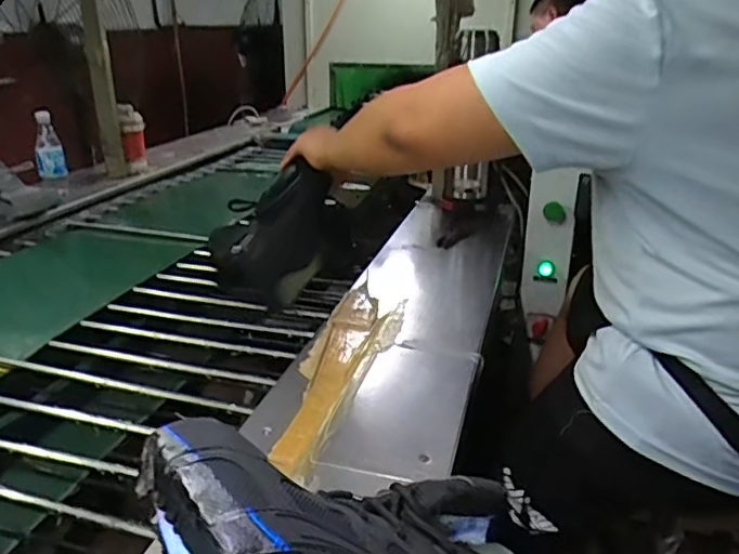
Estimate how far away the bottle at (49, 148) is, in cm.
152.9
